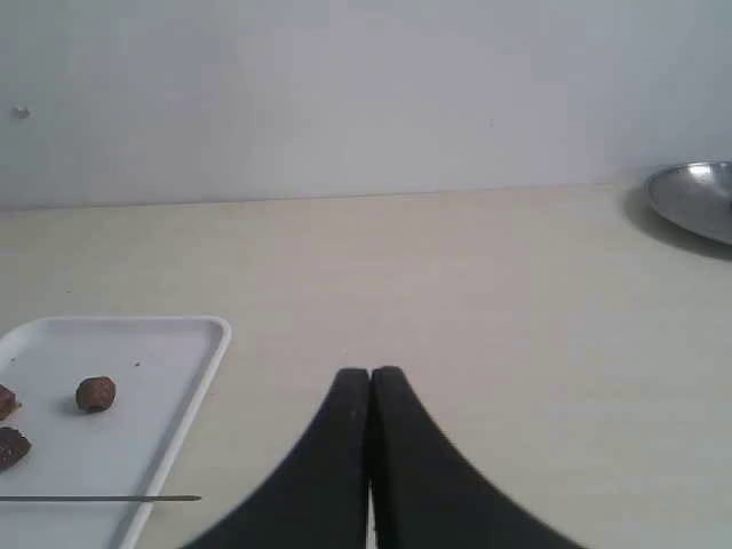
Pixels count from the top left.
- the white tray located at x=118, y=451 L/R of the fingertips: left
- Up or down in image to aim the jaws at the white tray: down
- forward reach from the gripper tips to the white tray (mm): 199
